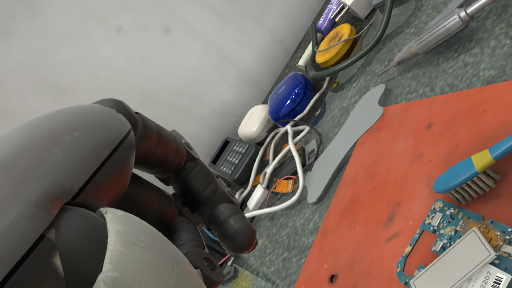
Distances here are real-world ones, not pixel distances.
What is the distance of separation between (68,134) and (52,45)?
1.391 ft

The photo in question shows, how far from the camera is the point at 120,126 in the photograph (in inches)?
4.14

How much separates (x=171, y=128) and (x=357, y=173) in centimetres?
26.6

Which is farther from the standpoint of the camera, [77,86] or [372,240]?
[77,86]

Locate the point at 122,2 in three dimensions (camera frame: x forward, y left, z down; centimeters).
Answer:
(49.1, 13.5, -14.3)

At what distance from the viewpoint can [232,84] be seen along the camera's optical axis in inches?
21.35

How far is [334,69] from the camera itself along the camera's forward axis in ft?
1.316

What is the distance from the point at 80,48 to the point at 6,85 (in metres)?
0.076

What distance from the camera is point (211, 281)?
130 mm

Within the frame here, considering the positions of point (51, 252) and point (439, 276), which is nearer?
point (51, 252)

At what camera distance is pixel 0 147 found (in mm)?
80

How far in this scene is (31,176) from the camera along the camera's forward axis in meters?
0.075

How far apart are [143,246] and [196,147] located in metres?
0.457

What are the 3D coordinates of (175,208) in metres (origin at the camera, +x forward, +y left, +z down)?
(0.146, 0.024, 0.019)

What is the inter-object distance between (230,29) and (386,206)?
0.329 metres

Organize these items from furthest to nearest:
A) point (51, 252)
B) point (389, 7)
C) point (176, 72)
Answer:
point (176, 72) → point (389, 7) → point (51, 252)

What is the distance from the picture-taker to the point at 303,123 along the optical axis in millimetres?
399

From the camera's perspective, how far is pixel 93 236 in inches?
2.95

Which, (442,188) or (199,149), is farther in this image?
(199,149)

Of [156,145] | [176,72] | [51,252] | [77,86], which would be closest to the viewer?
[51,252]

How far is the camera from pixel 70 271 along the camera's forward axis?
0.232 ft

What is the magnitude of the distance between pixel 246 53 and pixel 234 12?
46 millimetres

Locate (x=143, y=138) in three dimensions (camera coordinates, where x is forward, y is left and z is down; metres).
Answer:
(0.124, 0.029, -0.001)
